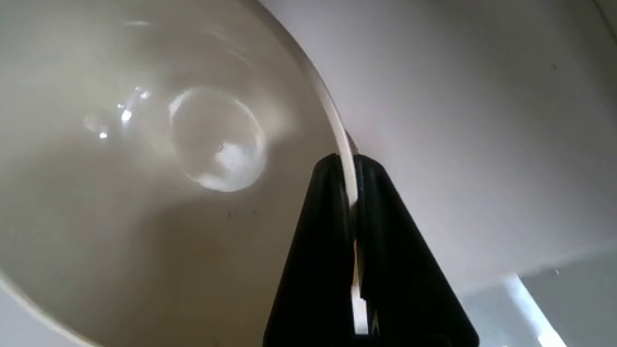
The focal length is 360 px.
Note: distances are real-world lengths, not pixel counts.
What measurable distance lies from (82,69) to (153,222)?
8.0 cm

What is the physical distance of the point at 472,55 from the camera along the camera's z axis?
6.85 inches

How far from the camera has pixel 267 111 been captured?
0.181m

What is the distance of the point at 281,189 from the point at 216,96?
0.192ft

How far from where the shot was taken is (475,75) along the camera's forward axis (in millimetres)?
172

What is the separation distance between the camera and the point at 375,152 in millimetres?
180

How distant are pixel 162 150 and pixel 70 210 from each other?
51mm

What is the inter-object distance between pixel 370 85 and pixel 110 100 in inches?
5.15

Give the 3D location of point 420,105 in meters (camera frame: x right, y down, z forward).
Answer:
(0.056, -0.034, 0.178)

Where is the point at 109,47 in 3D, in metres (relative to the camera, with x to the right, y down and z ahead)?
(-0.089, -0.056, 0.162)

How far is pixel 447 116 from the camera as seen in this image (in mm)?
173

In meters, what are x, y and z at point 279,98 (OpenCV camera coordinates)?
(-0.014, -0.036, 0.172)

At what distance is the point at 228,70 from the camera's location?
0.569 ft

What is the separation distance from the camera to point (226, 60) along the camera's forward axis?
0.551ft

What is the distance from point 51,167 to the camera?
0.171 metres

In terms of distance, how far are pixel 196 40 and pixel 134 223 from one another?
0.097 meters

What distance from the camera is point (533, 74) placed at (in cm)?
16.5
